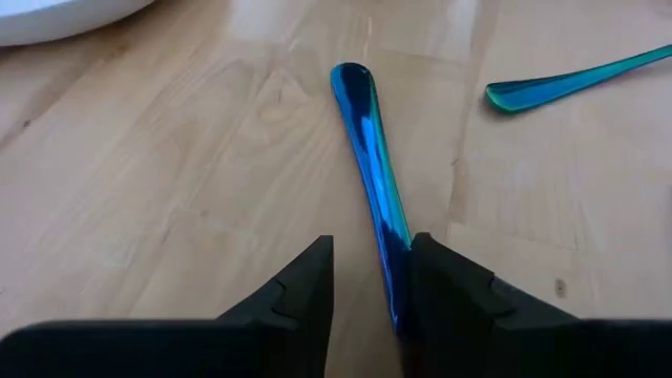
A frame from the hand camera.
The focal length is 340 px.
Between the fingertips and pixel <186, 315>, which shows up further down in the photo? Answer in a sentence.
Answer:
Pixel <186, 315> is further down in the photo.
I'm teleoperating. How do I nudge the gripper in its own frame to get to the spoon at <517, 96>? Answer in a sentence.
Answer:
The end effector reaches the spoon at <517, 96> with its fingertips after moving 2.4 in right, 1.7 in up and 1.7 in forward.
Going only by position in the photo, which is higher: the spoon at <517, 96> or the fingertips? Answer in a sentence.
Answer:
The spoon at <517, 96> is higher in the photo.
